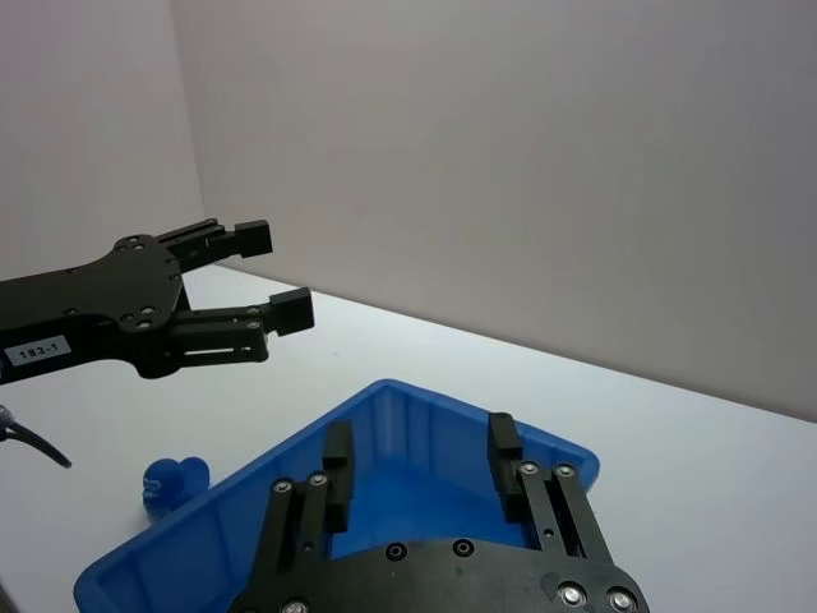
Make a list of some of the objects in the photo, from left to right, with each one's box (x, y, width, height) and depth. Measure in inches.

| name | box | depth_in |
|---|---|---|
| blue plastic bin | [74, 381, 525, 232] | 15.8 |
| blue rubber duck | [143, 457, 66, 63] | 14.0 |

